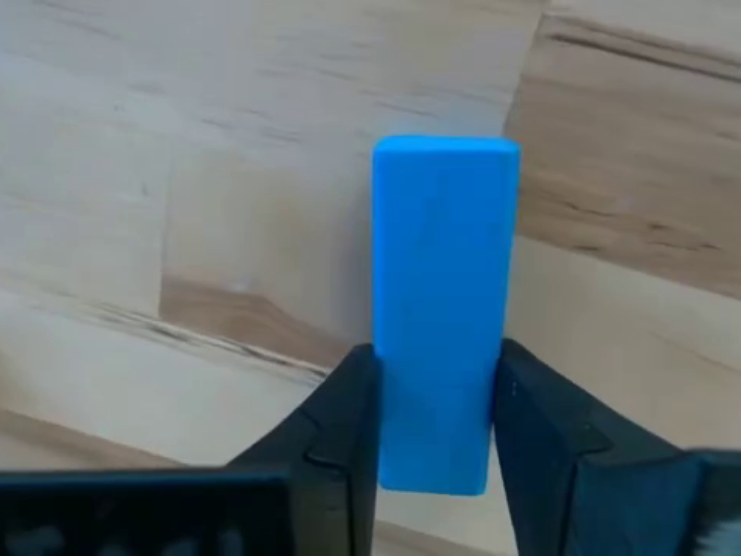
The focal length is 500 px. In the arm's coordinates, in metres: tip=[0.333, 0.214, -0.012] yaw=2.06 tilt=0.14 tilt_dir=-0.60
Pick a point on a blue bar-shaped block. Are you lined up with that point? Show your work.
Blue bar-shaped block: at (445, 278)
Spot straight below the gripper: (432, 365)
Offset right in the picture ≈ 0.002 m
Offset up in the picture ≈ 0.027 m
Picture right, in the arm's axes = (cos(yaw), sin(yaw)) = (cos(2.06), sin(2.06)) = (-0.470, 0.883)
Picture up, in the arm's axes = (-sin(yaw), cos(yaw)) = (-0.883, -0.470)
Move = offset right × picture right + offset up × picture up = 0.002 × (-0.470, 0.883) + 0.027 × (-0.883, -0.470) = (-0.025, -0.011) m
Target = tip + move = (0.333, 0.214) + (-0.025, -0.011) = (0.308, 0.203) m
Length of the move = √((-0.025)² + (-0.011)²) = 0.027 m
Lined up (within 0.02 m)? 0.027 ≥ 0.02, so no
